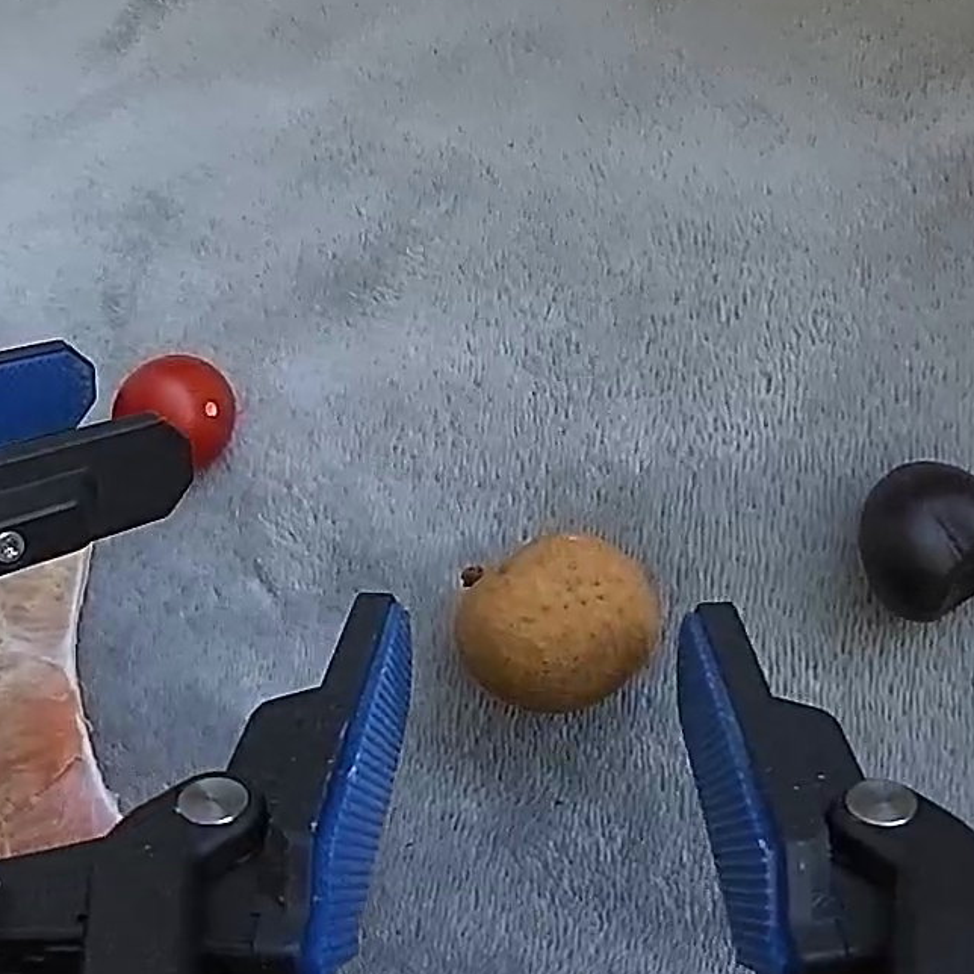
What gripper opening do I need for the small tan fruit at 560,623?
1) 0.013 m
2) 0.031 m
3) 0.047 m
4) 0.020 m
2
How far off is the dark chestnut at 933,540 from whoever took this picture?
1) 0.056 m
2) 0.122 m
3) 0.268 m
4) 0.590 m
2
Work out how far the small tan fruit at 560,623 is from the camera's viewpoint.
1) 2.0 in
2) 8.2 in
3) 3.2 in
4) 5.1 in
4
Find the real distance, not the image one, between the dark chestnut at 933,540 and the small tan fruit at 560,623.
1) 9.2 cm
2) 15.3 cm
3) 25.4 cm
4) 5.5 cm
4
